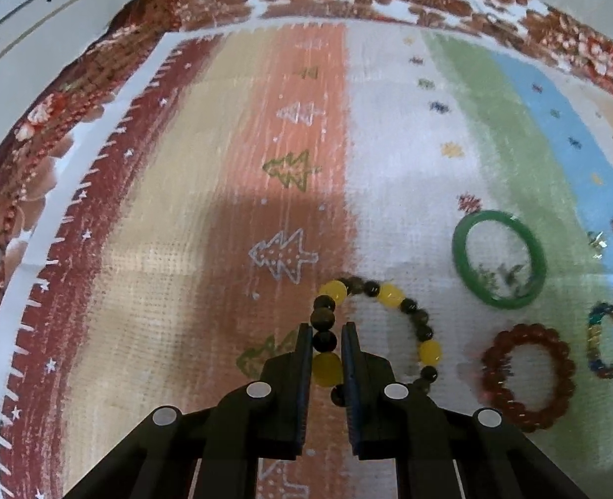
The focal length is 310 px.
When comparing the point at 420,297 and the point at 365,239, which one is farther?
the point at 365,239

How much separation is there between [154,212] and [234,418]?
194 mm

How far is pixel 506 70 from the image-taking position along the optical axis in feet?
1.042

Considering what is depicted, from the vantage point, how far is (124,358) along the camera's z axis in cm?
15.8

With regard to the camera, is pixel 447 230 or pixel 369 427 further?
pixel 447 230

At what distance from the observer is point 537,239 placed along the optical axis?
0.608 ft

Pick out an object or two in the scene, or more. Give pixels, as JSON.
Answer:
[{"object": "yellow-and-dark bead bracelet", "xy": [390, 297]}]

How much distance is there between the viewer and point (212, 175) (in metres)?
0.227

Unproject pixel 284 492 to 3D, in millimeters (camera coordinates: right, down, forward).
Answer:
(-13, 121, 116)

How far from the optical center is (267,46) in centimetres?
34.3

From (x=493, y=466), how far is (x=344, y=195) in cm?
18.7

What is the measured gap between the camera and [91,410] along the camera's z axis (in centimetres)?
13.7

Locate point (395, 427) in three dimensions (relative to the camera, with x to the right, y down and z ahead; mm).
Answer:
(21, 44, 63)

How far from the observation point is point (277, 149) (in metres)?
0.235

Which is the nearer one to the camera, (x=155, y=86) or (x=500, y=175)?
(x=500, y=175)

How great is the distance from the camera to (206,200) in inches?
8.46

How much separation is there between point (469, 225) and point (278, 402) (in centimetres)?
18.2

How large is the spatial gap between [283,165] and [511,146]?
220mm
